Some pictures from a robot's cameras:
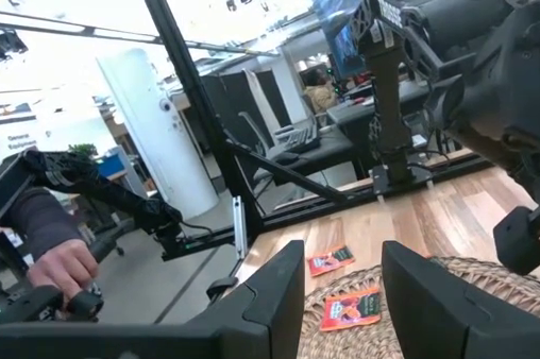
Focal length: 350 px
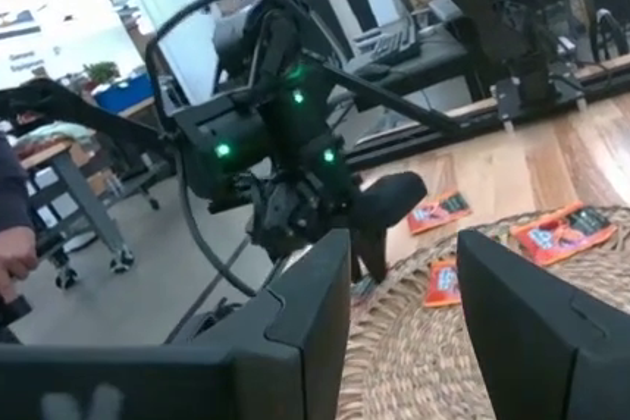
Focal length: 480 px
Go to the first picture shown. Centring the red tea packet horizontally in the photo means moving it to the left.
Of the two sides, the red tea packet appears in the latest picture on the right.
